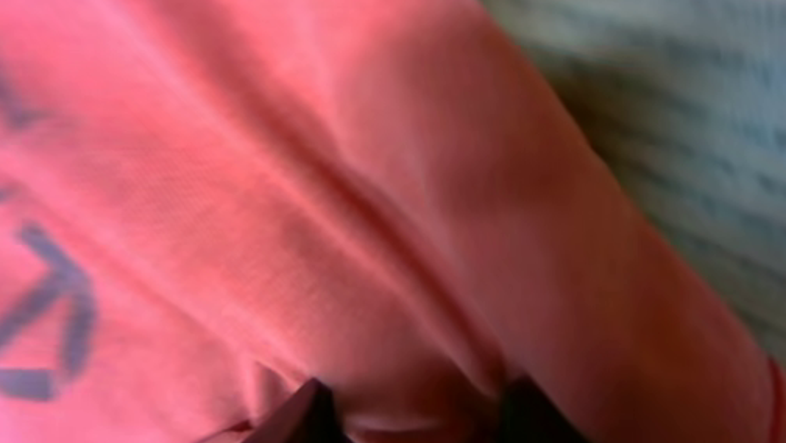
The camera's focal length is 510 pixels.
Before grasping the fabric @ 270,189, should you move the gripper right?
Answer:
Nope
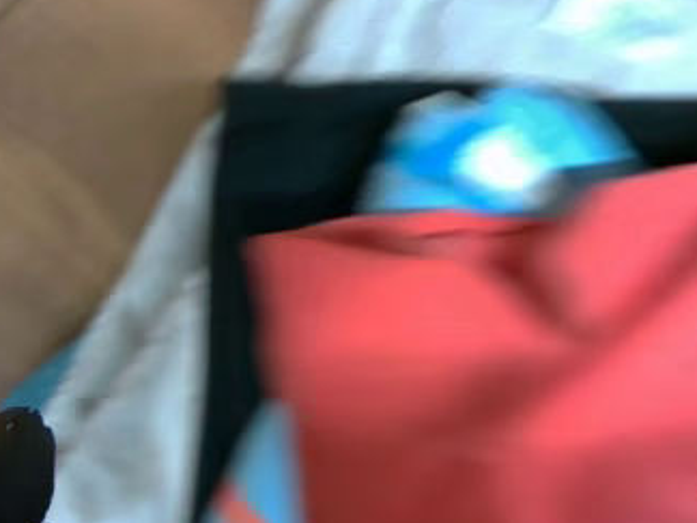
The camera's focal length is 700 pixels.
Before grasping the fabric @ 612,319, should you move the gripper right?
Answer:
Yep
